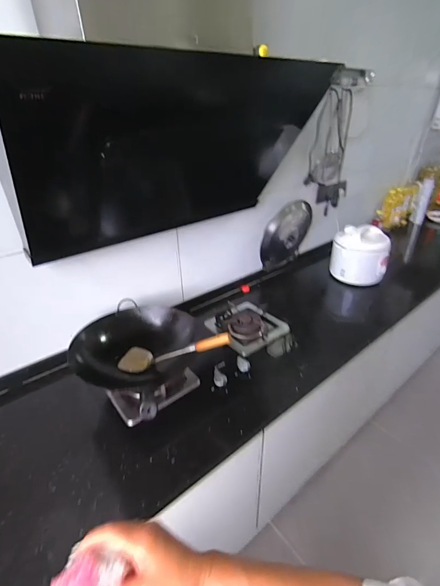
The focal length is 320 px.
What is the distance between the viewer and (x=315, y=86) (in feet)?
2.838

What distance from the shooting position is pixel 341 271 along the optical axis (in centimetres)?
148.5

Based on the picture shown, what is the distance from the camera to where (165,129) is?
1.016 m

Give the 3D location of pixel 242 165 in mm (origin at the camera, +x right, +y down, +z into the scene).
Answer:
(77, -440, 1088)

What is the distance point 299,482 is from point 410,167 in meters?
2.123

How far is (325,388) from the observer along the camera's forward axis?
5.465 ft

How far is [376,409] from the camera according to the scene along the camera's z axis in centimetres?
162.4

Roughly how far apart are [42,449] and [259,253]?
3.542 ft

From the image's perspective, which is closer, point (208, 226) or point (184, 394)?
point (184, 394)

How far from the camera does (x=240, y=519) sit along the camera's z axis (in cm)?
126.1

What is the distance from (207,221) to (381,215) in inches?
58.24

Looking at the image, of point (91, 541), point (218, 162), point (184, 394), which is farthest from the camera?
point (218, 162)

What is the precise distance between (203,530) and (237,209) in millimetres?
1281

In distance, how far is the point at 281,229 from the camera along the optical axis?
1.499 metres

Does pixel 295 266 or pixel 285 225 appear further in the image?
pixel 295 266

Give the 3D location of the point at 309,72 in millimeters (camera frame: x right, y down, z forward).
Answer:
(242, -595, 849)

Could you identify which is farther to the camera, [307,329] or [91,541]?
[307,329]

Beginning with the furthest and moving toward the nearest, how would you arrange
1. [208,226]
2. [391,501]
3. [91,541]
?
[391,501]
[208,226]
[91,541]

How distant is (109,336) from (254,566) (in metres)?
0.792

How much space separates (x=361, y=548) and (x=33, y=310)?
5.605 ft

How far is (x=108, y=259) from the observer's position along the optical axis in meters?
1.104

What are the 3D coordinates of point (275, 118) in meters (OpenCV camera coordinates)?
(0.170, -0.535, 0.969)

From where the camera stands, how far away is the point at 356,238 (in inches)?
56.79
